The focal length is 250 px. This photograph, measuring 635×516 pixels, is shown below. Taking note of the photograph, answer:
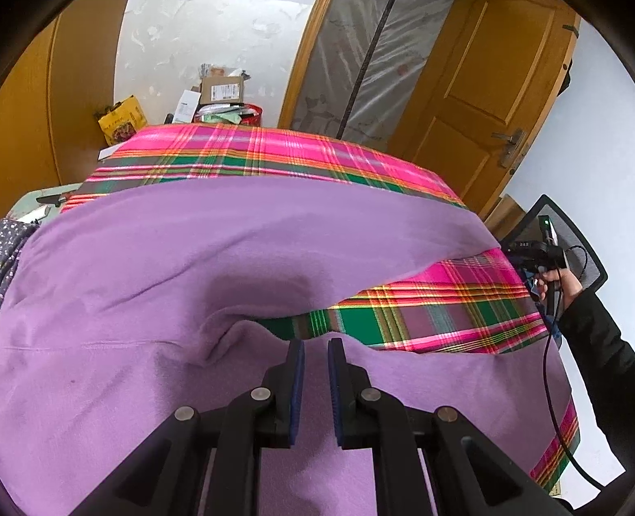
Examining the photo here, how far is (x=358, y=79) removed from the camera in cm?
128.4

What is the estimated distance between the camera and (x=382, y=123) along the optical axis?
5.084 feet

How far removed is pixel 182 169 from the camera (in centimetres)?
29.8

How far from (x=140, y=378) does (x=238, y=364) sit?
6.7 cm

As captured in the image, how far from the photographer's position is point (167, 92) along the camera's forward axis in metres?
0.878

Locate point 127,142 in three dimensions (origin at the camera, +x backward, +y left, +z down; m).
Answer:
(-0.334, 0.361, -0.233)

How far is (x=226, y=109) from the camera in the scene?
0.917 meters

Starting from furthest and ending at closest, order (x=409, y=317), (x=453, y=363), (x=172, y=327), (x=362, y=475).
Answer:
(x=409, y=317), (x=453, y=363), (x=172, y=327), (x=362, y=475)

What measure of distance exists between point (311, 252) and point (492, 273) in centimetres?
31.9

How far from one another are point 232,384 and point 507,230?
1.240 metres

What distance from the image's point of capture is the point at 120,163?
278 mm

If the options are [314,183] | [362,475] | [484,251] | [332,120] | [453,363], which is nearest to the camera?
[362,475]

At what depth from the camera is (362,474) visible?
0.370ft

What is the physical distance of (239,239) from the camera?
0.711ft

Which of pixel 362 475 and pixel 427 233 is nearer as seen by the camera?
pixel 362 475

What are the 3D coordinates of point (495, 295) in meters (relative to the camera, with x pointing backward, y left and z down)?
(-0.304, -0.269, 0.050)

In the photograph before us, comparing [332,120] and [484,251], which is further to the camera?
[332,120]

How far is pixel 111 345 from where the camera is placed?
0.120 meters

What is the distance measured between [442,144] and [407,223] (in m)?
1.067

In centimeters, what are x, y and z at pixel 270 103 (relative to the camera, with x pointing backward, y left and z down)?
(-108.8, 24.0, -80.3)

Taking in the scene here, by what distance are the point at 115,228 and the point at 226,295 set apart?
14.7cm

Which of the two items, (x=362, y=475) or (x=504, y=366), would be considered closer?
(x=362, y=475)

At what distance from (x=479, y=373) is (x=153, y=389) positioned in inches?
10.62
